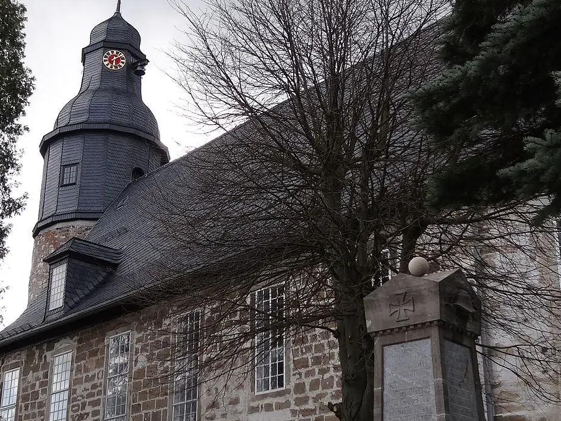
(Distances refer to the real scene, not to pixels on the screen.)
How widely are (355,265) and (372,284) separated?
30 centimetres

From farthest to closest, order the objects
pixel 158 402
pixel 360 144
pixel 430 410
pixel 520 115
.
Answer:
pixel 158 402 → pixel 360 144 → pixel 430 410 → pixel 520 115

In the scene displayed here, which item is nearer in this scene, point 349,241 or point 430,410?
point 430,410

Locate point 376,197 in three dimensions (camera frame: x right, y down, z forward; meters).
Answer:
(1.12, -0.15, 10.62)

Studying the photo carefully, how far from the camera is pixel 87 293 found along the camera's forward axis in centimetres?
2214

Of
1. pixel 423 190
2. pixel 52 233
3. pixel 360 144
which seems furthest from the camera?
pixel 52 233

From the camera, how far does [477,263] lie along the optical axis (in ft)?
36.0

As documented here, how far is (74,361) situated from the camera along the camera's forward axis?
21.2m

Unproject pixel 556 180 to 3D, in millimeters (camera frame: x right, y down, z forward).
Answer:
(1596, -172, 5313)

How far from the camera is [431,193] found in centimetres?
654

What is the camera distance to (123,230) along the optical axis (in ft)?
79.8

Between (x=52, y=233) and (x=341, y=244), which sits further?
(x=52, y=233)

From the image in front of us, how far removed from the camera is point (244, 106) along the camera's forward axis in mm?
11501

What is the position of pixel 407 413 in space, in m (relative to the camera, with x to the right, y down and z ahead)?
(1.03, 1.66, 7.46)

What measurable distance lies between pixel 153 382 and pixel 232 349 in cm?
776

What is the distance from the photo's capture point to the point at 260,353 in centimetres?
1431

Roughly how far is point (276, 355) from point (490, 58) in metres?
11.4

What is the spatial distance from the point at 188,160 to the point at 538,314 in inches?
263

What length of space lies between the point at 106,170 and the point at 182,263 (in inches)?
605

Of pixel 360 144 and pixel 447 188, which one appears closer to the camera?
pixel 447 188

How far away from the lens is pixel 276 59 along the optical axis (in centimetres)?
1143

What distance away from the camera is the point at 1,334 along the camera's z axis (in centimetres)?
2415

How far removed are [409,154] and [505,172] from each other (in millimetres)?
5483
